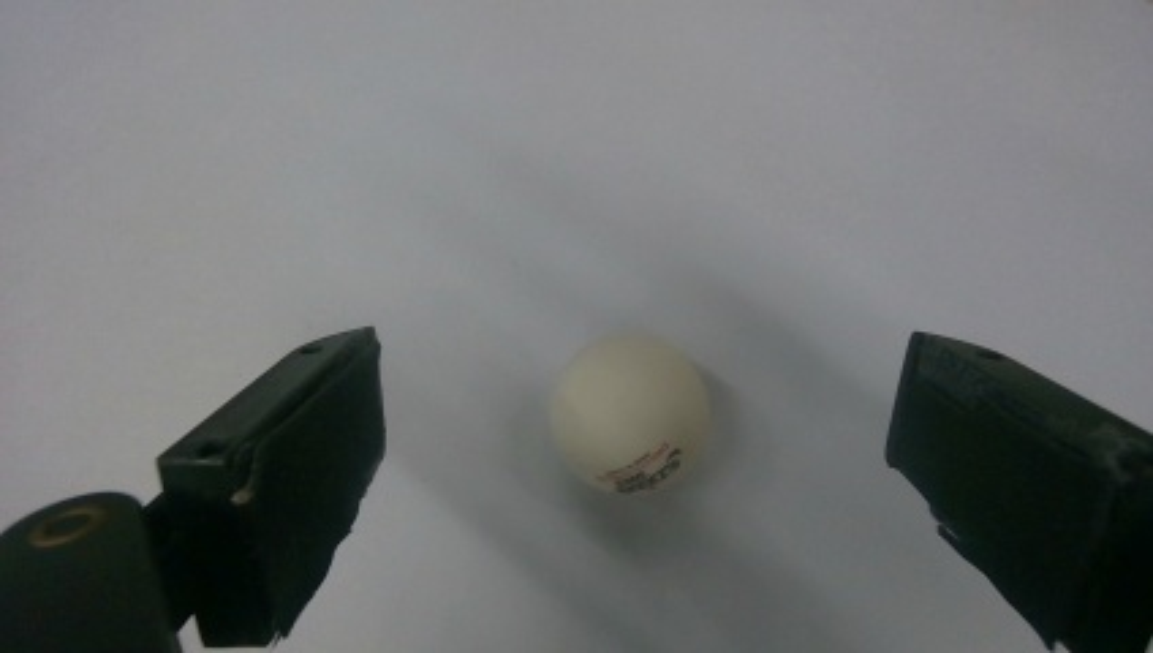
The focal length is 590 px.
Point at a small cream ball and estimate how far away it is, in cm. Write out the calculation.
Position in the image: (629, 412)
Edge pixels: (575, 472), (686, 360)
Apparent size = √((686 − 575)² + (472 − 360)²) = 158 px
Physical size ≈ 3.8 cm
Depth = focal length × physical size / apparent size = 590 × 3.8 / 158 = 14.2 cm
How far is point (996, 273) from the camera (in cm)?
18.8
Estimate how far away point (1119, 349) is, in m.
0.179
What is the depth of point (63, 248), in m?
0.190
